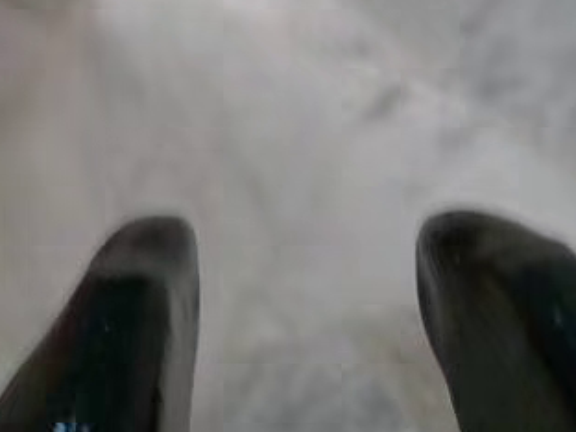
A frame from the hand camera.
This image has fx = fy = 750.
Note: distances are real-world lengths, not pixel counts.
**Question:** How far does point (316, 78) sit from point (279, 423)? A rough figure will do.
**Answer:** 32 cm

**Question:** Would you say point (316, 78) or point (96, 261) is farther from the camera?
**Answer:** point (316, 78)

**Question:** Between point (456, 91) and point (96, 261), what's the distance? A rough figure will do.
**Answer:** 65 cm

**Question:** I need to know if point (368, 45) is closer than 30 cm to the camera. Reply YES or NO.
**Answer:** NO

**Question:** More than 53 cm between the camera and point (176, 56)? Reply YES or NO.
**Answer:** YES

